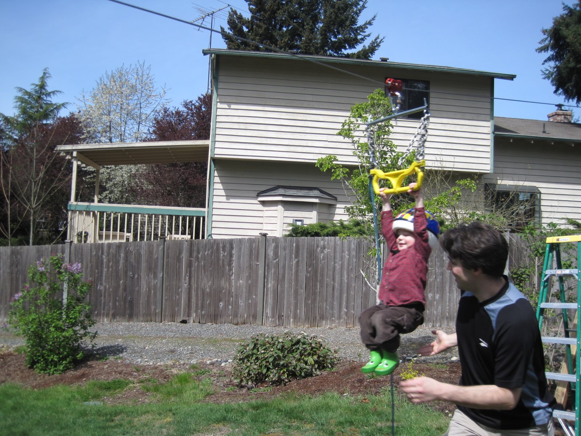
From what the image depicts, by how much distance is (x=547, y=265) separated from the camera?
464 cm

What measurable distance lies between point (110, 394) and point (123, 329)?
13.7ft

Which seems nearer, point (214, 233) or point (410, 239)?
point (410, 239)

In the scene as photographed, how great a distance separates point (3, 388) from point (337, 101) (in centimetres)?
1061

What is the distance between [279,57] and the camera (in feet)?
45.1

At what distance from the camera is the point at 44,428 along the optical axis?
17.4ft

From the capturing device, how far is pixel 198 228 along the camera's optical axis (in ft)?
60.4

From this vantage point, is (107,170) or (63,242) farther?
(107,170)

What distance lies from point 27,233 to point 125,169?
18.8 ft

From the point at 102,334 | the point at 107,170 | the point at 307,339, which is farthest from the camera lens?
the point at 107,170

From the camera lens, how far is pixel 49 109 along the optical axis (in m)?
23.0

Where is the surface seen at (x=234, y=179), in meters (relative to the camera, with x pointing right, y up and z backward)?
(-1.57, 1.08, -14.52)

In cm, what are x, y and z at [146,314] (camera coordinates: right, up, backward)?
(-325, -216, -1158)

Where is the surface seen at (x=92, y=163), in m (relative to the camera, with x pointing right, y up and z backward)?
(-6.02, 1.65, -15.61)

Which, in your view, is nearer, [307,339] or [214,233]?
[307,339]

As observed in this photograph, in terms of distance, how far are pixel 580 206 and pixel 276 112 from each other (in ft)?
31.7

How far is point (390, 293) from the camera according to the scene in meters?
3.12

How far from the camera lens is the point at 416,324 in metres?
3.07

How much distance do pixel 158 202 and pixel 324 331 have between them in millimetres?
15768

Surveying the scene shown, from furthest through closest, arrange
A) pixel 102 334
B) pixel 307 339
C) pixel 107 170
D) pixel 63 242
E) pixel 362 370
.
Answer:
pixel 107 170 → pixel 63 242 → pixel 102 334 → pixel 307 339 → pixel 362 370

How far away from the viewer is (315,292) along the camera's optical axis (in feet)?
35.8

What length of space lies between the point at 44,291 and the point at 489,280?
24.0 ft

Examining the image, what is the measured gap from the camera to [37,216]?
61.5 ft
